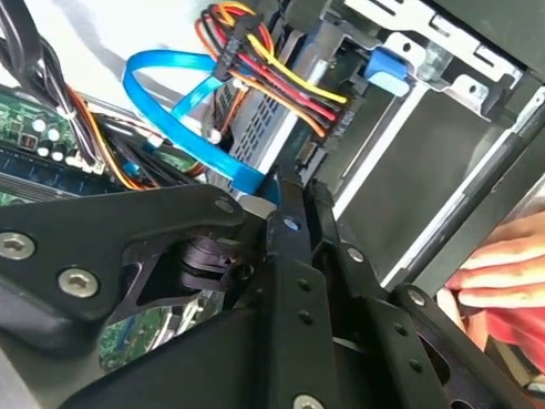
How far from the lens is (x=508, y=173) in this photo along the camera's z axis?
18.3 centimetres

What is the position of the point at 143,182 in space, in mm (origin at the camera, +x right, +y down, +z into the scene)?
(-86, -15, 293)

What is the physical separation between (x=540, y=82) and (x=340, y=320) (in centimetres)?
12.8

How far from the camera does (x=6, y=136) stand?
287 mm

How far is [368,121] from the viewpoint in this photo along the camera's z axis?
0.181m

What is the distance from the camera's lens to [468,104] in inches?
7.42

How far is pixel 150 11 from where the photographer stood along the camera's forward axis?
282 millimetres

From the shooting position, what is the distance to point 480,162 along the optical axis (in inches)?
7.34

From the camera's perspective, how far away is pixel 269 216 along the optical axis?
0.121 m

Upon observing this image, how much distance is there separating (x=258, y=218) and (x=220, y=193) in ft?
0.041

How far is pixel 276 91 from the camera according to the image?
0.536 feet

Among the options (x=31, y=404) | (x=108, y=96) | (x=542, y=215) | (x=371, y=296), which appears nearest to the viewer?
(x=31, y=404)

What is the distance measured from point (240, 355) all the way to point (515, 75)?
153 millimetres

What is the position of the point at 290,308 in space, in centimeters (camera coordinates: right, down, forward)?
(0.3, 1.9, 8.1)

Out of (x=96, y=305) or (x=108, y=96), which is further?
(x=108, y=96)

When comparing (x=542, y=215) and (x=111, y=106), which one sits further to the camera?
(x=542, y=215)

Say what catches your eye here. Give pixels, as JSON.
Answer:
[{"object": "blue data cable", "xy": [189, 102]}]

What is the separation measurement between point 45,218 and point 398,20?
12.3 centimetres
